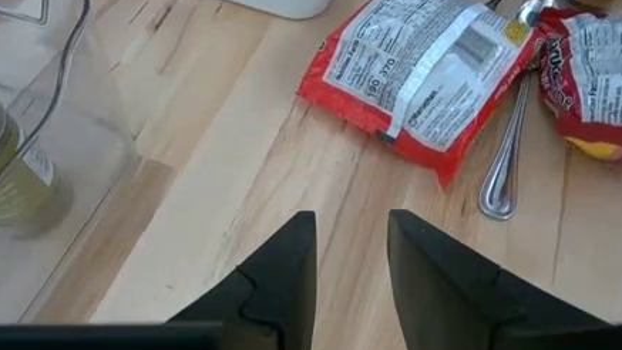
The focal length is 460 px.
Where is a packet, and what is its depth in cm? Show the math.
Pixel: (416, 67)
Edges: (348, 20), (492, 110)
Span in the image = √((492 - 348)² + (110 - 20)²) = 170 px
Actual span ≈ 10.3 cm
Depth = focal length · actual span / span in the image = 460 · 10.3 / 170 = 27.9 cm
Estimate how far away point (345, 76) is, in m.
0.292
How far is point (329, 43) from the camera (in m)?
0.292
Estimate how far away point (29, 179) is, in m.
0.228
